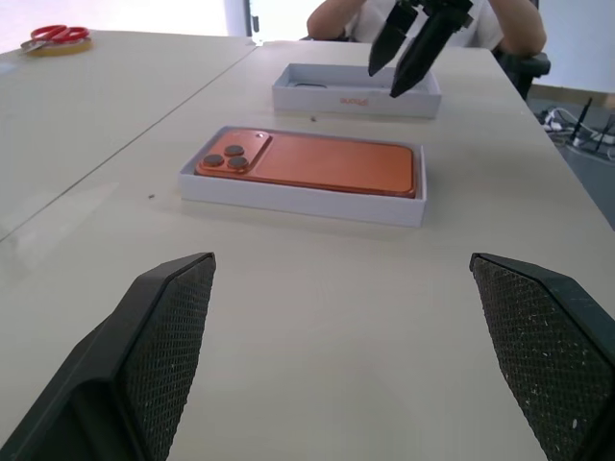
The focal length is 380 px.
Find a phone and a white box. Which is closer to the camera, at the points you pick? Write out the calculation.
Phone: pixel (286, 158), depth ≈ 28.6 cm
White box: pixel (312, 96), depth ≈ 40.8 cm
Comparison: 28.6 < 40.8
Closer to the camera: phone
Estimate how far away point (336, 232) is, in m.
0.248
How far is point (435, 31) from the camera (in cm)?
28.8
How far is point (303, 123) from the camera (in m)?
0.392
